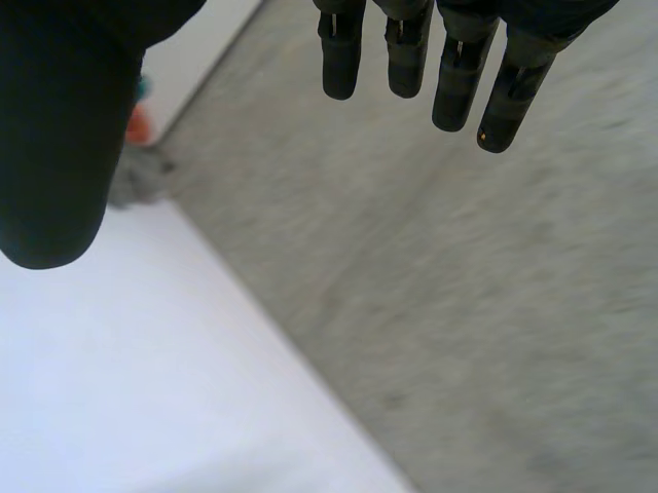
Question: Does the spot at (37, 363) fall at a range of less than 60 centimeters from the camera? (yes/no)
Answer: yes

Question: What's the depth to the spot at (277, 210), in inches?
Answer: approx. 30.6 inches

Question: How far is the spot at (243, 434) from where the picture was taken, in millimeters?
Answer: approx. 409 millimeters

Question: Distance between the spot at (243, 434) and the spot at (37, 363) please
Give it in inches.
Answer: approx. 7.8 inches

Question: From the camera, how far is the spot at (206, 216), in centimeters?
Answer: approx. 85.5 centimeters

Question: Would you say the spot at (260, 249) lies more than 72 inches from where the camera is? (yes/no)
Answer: no

